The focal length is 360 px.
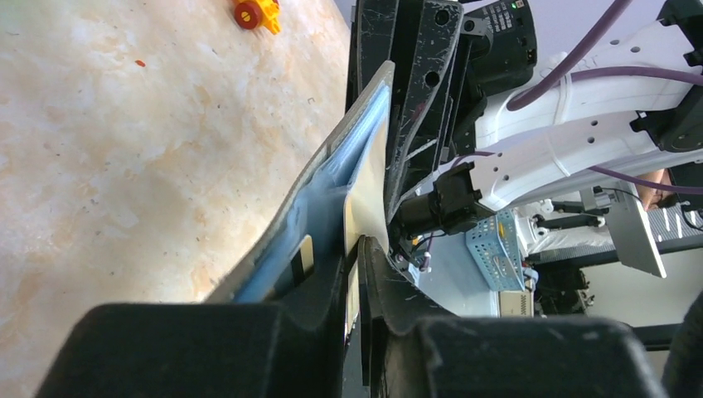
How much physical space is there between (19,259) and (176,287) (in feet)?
0.287

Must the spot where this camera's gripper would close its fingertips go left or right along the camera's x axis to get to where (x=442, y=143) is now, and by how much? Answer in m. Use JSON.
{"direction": "right", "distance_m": 0.054}

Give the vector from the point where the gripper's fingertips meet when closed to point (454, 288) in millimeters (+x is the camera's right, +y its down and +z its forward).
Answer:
(200, 166, 586)

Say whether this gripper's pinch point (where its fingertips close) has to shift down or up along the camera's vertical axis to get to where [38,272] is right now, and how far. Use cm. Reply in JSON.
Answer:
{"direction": "down", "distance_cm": 1.9}

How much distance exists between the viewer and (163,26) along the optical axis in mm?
302

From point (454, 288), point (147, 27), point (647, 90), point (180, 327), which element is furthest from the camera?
point (454, 288)

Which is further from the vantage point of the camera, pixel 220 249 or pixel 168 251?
pixel 220 249

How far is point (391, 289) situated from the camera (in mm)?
93

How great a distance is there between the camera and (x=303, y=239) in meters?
0.104

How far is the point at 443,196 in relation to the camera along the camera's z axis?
0.523m

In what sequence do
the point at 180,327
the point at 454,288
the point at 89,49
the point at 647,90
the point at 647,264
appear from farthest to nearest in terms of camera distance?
the point at 647,264 → the point at 454,288 → the point at 647,90 → the point at 89,49 → the point at 180,327

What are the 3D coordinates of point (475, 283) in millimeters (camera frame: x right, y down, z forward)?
(289, 206, 876)

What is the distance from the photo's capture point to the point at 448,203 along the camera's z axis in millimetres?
513

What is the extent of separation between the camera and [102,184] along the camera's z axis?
0.738 ft

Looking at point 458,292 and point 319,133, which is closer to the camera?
point 319,133

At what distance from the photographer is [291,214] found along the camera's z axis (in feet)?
0.319

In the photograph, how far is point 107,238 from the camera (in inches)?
8.61

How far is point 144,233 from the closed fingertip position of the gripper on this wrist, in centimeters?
16.9

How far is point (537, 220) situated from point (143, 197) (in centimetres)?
151.4

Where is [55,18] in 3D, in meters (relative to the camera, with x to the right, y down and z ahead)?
(-0.195, -0.116, 0.229)

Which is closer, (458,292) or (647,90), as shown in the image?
(647,90)

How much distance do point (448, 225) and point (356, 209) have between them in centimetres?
41.5

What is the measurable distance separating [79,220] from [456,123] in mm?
294

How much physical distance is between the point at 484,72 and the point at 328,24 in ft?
1.296

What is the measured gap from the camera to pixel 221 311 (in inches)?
1.39

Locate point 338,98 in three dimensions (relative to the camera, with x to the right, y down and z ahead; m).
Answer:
(-0.029, -0.154, 0.548)

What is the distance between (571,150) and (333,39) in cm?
40.0
